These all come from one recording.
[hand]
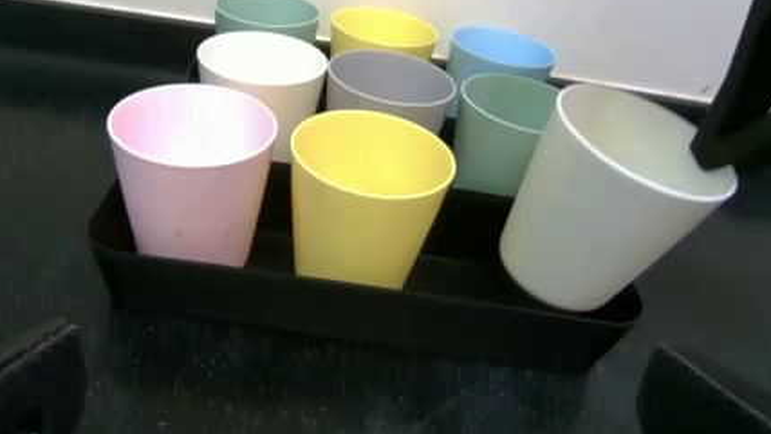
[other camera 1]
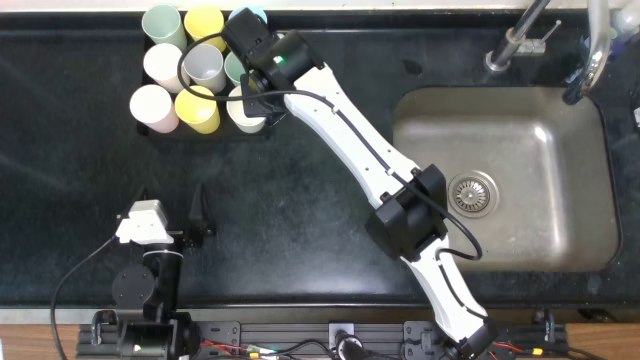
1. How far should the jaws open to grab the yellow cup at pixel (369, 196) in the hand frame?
The estimated width of the yellow cup at pixel (369, 196) in the hand frame is 0.066 metres.
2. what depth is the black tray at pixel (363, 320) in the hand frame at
Measured from the camera, the black tray at pixel (363, 320) in the hand frame is 0.274 metres away.
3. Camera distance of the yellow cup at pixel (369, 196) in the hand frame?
The depth of the yellow cup at pixel (369, 196) in the hand frame is 0.242 metres.
